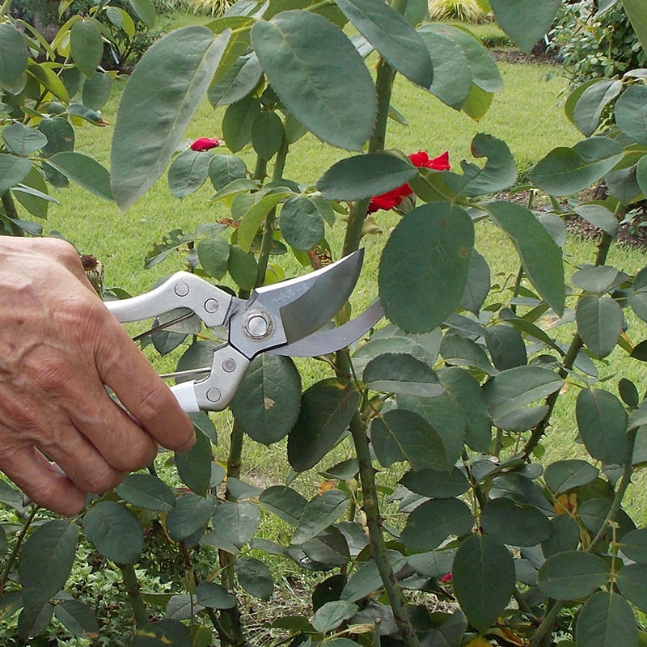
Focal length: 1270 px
Question: Distance of the stainless steel pruning shears @ <255, 322> from the lens?
1) 108.1 cm
2) 60.6 cm
Answer: 2

Question: Distance of the shear handle @ <176, 298> from the lens?
1) 62.0 cm
2) 42.6 cm
Answer: 1

Question: Distance of the dark green leaves @ <161, 107> from the lens?
1) 94.5 cm
2) 48.1 cm
Answer: 2

Question: Distance of the curved blade @ <333, 336> from the lens?
1) 61.0 cm
2) 206.5 cm
3) 91.6 cm
4) 137.5 cm
Answer: 1

Question: Distance of the thorny stem @ <565, 362> from the lens?
1) 73.2 cm
2) 50.4 cm
Answer: 1

